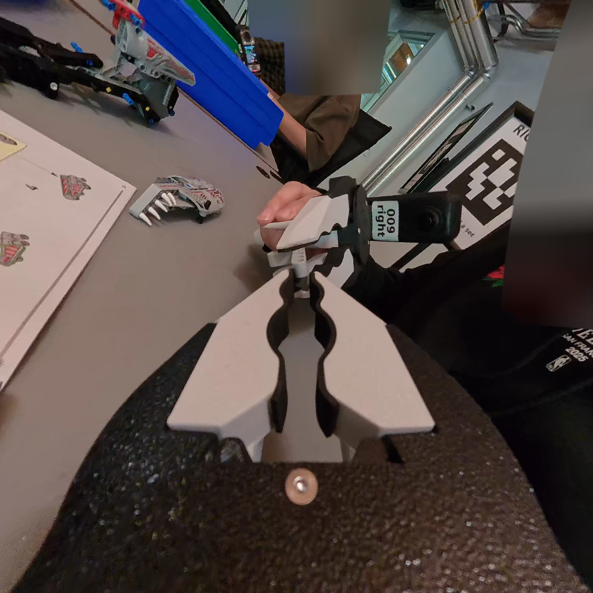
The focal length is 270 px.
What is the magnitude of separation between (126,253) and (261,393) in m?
0.171

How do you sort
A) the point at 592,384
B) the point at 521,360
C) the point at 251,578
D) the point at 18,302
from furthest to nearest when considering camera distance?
the point at 521,360 > the point at 592,384 > the point at 18,302 > the point at 251,578

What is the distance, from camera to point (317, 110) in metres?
1.031

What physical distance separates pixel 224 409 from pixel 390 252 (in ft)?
10.497

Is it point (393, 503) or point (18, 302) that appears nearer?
point (393, 503)

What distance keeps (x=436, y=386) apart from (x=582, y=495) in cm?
18.5

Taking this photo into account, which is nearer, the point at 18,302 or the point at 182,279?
the point at 18,302

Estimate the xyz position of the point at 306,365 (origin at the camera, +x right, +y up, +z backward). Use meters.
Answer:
(0.010, -0.065, -0.252)

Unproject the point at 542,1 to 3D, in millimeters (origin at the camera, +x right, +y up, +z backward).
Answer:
(2346, 2811, -2564)

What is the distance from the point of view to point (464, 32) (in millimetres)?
2777

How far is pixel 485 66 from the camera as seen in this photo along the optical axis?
9.459 feet

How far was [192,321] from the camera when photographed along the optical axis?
0.631 feet

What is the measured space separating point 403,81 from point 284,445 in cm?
439.7

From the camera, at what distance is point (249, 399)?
70 millimetres

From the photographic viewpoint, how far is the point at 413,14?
12.030 feet

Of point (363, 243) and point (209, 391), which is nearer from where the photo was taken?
point (209, 391)

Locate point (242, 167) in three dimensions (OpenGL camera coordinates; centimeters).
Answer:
(-9.7, 23.3, -49.2)

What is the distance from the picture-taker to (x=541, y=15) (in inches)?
103.11

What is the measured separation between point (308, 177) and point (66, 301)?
3.752 ft

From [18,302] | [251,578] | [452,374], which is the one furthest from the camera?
[452,374]

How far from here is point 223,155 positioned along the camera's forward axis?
45.8 cm

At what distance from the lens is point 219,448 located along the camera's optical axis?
0.061 metres

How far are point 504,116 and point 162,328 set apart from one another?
0.878 meters
